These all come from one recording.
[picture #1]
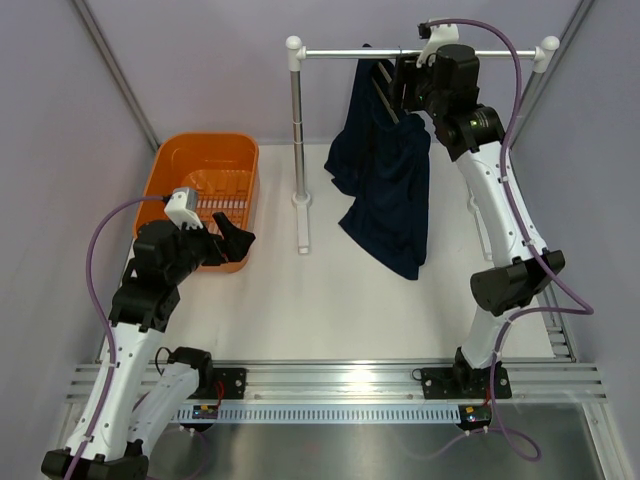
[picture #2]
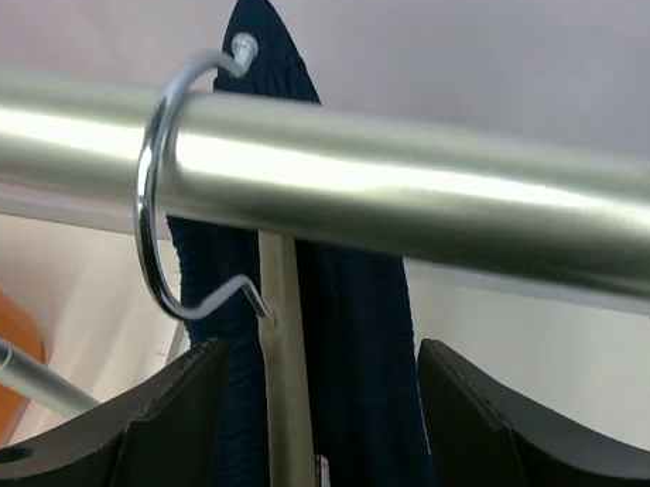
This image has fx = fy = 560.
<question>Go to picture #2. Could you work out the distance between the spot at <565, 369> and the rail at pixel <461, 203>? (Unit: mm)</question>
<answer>549 mm.</answer>
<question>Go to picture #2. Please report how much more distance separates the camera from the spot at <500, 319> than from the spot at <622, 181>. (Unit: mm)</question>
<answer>520 mm.</answer>
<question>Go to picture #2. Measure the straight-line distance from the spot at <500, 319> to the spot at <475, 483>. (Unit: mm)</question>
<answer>526 mm.</answer>
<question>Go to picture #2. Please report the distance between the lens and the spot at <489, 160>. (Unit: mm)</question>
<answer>74 mm.</answer>
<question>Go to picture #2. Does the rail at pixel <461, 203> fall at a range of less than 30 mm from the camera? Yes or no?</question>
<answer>No.</answer>
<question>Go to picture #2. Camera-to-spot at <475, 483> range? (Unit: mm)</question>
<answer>92 mm.</answer>
